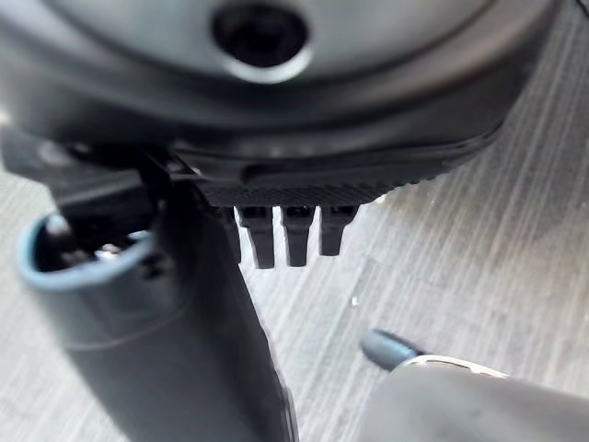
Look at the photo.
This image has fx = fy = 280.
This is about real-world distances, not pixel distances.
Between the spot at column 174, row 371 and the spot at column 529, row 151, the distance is 31in.
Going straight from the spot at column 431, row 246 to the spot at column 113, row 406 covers 24in.
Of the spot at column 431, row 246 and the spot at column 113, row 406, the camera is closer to the spot at column 113, row 406.
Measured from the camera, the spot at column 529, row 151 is 24in away.
